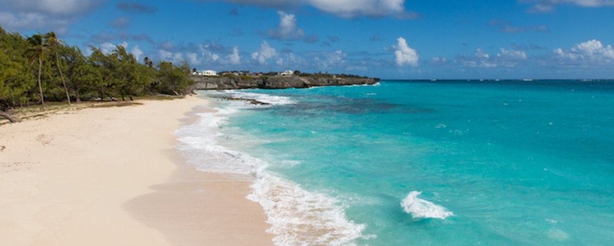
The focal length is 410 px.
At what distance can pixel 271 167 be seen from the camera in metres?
16.7

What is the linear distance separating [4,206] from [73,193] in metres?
1.78

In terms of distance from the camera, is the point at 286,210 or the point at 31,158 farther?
the point at 31,158

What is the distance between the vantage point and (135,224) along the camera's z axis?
10.2 m

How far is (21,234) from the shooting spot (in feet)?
29.5

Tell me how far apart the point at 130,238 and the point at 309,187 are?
5986 mm

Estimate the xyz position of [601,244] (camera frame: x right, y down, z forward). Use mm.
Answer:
(6736, 2782, 8757)

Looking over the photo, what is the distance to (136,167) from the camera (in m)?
16.1

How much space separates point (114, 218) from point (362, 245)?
5.99 metres

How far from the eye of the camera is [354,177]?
50.2ft

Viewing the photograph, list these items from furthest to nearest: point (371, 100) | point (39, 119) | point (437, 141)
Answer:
point (371, 100)
point (39, 119)
point (437, 141)

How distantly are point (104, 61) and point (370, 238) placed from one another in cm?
5216

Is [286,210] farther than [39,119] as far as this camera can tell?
No

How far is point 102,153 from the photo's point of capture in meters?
17.9

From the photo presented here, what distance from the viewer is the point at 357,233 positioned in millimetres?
9824

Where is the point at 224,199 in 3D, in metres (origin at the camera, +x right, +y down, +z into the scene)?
(-2.30, 2.20, 12.29)

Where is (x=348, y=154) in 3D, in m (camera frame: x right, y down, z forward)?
(2.13, 1.51, 19.78)

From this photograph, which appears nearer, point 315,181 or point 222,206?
point 222,206

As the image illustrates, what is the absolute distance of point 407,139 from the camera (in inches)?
980

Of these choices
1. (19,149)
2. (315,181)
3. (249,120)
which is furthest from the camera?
(249,120)

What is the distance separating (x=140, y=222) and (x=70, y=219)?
1.48 meters

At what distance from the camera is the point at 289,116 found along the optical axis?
39.6 metres

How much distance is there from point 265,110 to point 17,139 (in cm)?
2803
